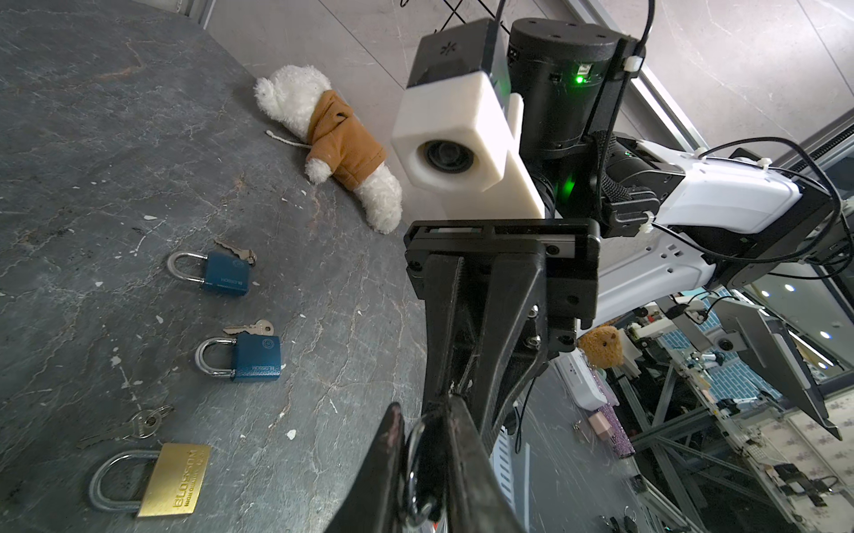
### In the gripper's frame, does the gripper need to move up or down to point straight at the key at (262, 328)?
down

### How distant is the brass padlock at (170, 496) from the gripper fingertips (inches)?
~7.5 inches

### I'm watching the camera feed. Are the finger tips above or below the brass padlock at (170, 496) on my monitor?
above

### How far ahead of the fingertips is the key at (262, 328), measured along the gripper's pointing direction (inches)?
~6.5 inches

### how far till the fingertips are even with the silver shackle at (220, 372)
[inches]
~4.3 inches

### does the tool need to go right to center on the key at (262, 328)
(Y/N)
N

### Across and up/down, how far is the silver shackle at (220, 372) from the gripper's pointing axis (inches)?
6.3 inches left / 3.8 inches down

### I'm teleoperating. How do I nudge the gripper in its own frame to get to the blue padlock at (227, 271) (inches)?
7.3 inches left / 2.1 inches down / 7.3 inches forward

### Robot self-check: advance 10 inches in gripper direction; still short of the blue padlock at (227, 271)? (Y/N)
N

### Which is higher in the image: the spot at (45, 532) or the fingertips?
the fingertips

